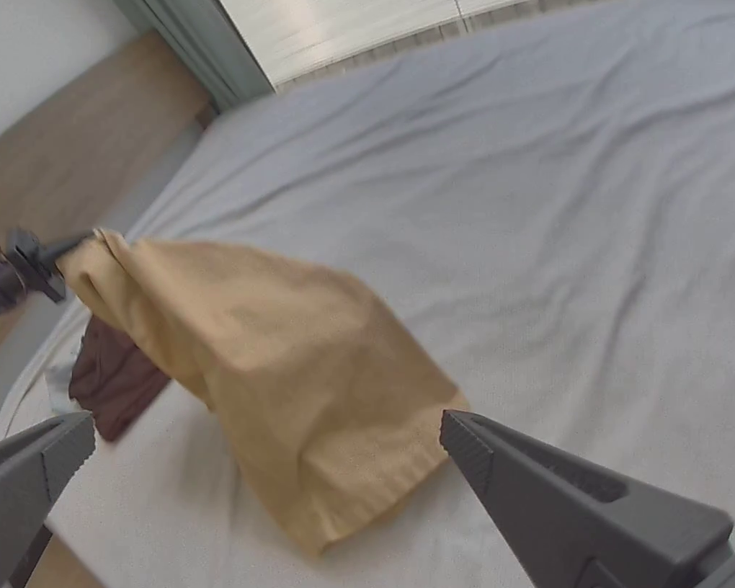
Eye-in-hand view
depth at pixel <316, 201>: 28.0 inches
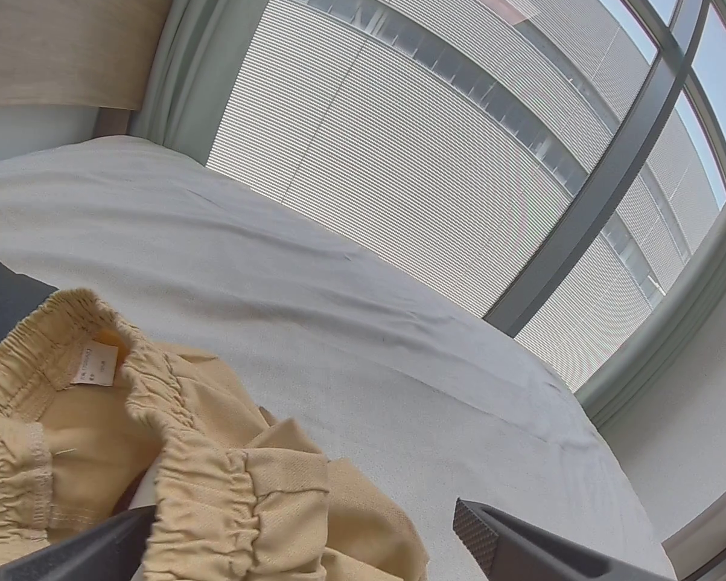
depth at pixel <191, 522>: 2.1 inches
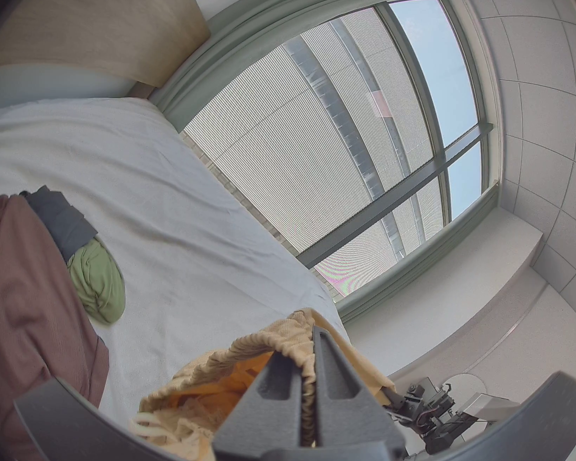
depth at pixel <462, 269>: 60.9 inches
